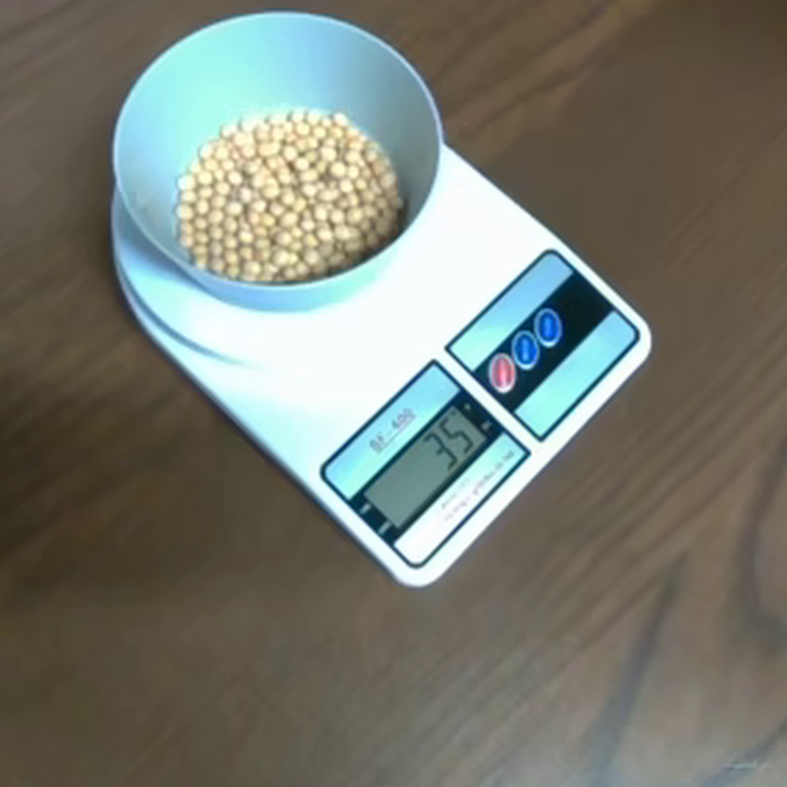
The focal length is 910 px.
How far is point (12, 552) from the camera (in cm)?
35.9
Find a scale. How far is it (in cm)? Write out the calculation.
Pixel: (412, 393)
Edges: (239, 426), (483, 175)
Size in pixels = sqrt((483 - 239)^2 + (426 - 175)^2) = 350 px
Physical size ≈ 15.4 cm
Depth = focal length * physical size / size in pixels = 910 * 15.4 / 350 = 40.0 cm
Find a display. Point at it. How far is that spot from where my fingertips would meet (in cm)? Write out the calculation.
Where the fingertips would meet: pixel (396, 744), depth ≈ 9.5 cm
Display: pixel (449, 440), depth ≈ 36.4 cm
Forward = object depth - fingertip depth = 36.4 - 9.5 = 26.9 cm
Right of the fingertips ≈ 1.8 cm
Down from the fingertips ≈ -2.8 cm
Total distance = sqrt(forward^2 + right^2 + down^2) = sqrt(26.9^2 + 1.8^2 + (-2.8)^2) = 27.1 cm
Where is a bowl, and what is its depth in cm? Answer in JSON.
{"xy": [271, 62], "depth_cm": 36.0}
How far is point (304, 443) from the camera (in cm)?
35.6
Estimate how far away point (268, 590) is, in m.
0.359
